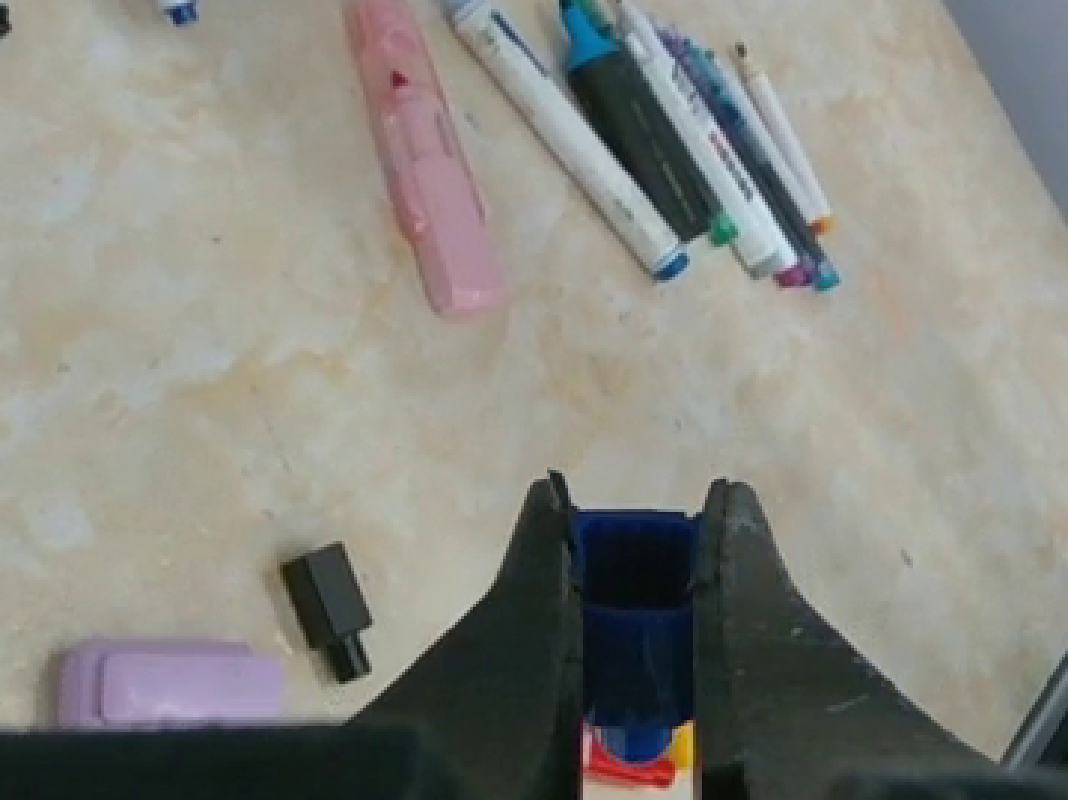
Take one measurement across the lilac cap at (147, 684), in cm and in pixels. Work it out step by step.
Physical size ≈ 5.0 cm
Edges: (46, 684), (284, 684)
Size in pixels = 284 − 46 = 238 px
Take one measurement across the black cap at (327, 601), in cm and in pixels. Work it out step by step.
Physical size ≈ 3.4 cm
Edges: (309, 554), (358, 678)
Size in pixels = √((358 − 309)² + (678 − 554)²) = 133 px
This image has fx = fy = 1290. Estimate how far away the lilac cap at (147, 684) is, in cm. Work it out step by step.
Depth = focal length × physical size / size in pixels = 1290 × 5.0 / 238 = 27.1 cm
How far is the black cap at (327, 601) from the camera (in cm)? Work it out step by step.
Depth = focal length × physical size / size in pixels = 1290 × 3.4 / 133 = 33.0 cm
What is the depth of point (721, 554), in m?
0.12
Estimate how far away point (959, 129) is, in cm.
66.6
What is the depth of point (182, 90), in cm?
35.3
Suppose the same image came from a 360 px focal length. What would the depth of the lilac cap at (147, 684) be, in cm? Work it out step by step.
Depth = focal length × physical size / size in pixels = 360 × 5.0 / 238 = 7.6 cm
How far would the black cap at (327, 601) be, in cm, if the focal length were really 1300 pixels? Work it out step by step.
Depth = focal length × physical size / size in pixels = 1300 × 3.4 / 133 = 33.2 cm
